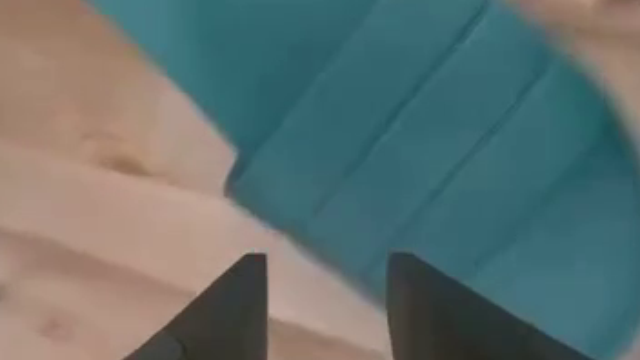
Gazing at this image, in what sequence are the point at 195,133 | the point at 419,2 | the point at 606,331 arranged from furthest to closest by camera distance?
1. the point at 195,133
2. the point at 606,331
3. the point at 419,2

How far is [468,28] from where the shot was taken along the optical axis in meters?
0.171

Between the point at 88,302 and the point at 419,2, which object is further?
the point at 88,302

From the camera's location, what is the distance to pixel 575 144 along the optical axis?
0.183 metres

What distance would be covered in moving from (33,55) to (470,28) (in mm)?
200

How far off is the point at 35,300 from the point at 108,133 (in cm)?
10.0

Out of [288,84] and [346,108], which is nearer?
[346,108]

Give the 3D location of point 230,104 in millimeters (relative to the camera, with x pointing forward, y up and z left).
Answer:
(228, 29, 35)

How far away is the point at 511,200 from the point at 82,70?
190 mm

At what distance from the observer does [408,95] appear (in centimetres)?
17.6

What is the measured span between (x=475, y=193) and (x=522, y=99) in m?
0.031

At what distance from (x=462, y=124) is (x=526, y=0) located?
6.5cm

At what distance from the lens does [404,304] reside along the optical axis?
9.5cm

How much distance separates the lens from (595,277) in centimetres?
19.6

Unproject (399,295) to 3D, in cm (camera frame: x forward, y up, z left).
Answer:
(9.9, -1.9, -1.3)

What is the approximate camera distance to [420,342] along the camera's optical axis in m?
0.090

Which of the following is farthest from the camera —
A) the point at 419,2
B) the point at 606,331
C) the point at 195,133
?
the point at 195,133

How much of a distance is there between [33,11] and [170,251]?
12.6cm

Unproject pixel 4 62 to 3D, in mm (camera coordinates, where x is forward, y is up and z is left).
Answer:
(270, 56, 150)

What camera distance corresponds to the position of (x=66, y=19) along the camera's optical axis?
258mm

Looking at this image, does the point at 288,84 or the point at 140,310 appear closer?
the point at 288,84

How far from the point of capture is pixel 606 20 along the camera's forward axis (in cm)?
20.8

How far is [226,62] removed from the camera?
22.5 cm
